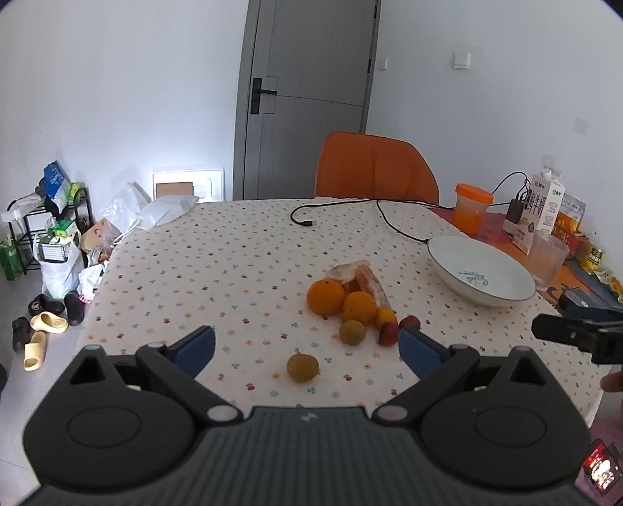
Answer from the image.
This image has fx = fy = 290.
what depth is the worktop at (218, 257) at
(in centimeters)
41.4
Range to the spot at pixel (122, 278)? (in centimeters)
33.5
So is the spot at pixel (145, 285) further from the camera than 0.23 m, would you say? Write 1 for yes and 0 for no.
1
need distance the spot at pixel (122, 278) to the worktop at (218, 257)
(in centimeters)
14.6
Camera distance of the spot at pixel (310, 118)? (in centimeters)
171.3
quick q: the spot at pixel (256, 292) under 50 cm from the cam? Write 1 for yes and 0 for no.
1
